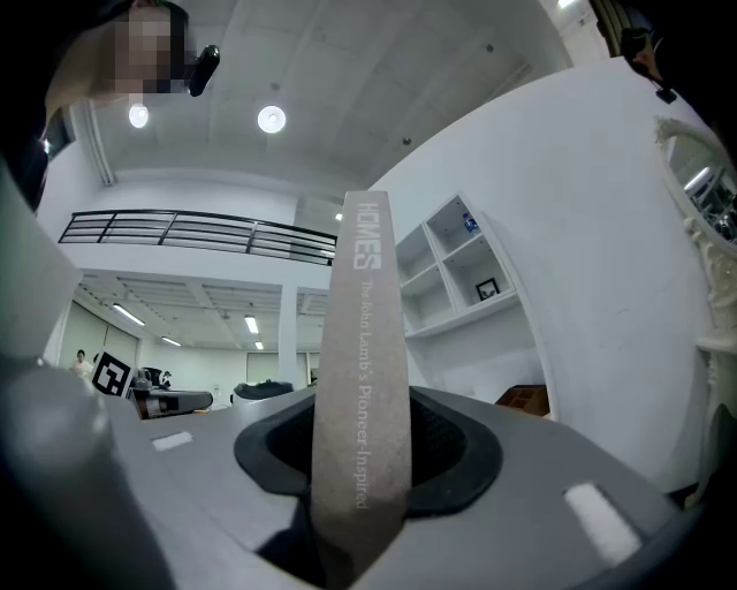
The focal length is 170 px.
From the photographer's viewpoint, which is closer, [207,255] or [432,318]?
[432,318]

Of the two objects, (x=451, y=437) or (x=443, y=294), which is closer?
(x=451, y=437)

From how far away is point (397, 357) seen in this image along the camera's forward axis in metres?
0.092

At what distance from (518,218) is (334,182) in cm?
463.1

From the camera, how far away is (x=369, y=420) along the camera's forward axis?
0.076 m

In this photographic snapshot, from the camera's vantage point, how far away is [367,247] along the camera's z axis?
116mm

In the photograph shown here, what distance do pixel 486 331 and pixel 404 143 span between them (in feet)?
16.360

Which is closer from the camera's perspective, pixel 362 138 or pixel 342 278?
pixel 342 278

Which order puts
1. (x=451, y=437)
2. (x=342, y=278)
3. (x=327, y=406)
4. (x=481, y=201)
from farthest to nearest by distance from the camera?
(x=481, y=201)
(x=342, y=278)
(x=327, y=406)
(x=451, y=437)

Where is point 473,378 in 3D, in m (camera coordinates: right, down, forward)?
(0.646, 0.492, 0.908)

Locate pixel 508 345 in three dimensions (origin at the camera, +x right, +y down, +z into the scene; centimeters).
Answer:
(76.9, 26.0, 78.2)

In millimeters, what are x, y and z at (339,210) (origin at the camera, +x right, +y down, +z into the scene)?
(-756, -2321, 4315)

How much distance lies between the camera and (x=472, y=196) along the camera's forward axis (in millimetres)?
1036

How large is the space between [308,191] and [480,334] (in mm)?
4677

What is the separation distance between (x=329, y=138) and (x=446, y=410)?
5.158 m

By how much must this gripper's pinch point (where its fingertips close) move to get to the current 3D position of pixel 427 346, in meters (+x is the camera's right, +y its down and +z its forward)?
(0.448, 0.304, 1.106)

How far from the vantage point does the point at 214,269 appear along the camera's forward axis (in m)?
2.065

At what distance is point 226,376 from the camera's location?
18.944 ft

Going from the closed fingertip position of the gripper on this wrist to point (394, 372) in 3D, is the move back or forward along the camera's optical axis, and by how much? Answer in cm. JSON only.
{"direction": "back", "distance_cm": 1.8}

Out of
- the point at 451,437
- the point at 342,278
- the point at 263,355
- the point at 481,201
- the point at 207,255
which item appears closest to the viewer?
the point at 451,437

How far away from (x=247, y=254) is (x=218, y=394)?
6.927 m

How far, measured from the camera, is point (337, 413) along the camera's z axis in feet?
0.255

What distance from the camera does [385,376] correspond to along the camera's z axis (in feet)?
0.285

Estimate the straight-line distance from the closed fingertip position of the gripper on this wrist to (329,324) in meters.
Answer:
0.041

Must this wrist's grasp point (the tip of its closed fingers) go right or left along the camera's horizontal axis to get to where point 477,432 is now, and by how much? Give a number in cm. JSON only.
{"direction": "right", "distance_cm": 4.8}

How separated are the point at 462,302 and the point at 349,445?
0.953 meters

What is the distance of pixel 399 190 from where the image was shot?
1824mm
